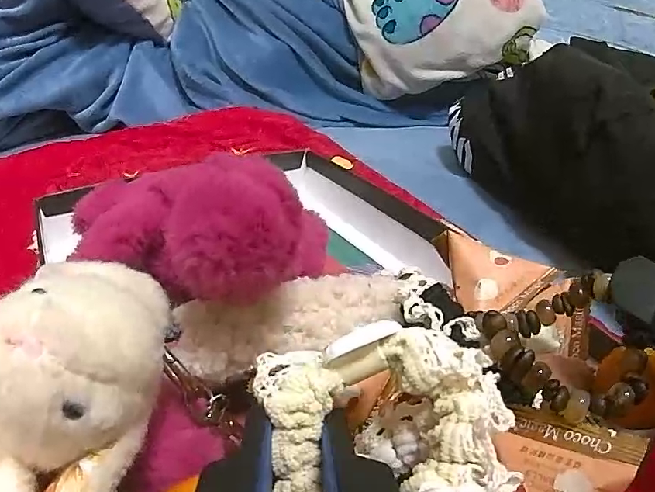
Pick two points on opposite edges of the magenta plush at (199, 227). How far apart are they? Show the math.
Physical size ≈ 3.8 cm
Edges: (199, 162), (199, 298)
Size in pixels = 298 − 162 = 136 px
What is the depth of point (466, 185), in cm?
47.6
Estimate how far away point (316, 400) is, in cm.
11.5
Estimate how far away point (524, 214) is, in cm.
41.0
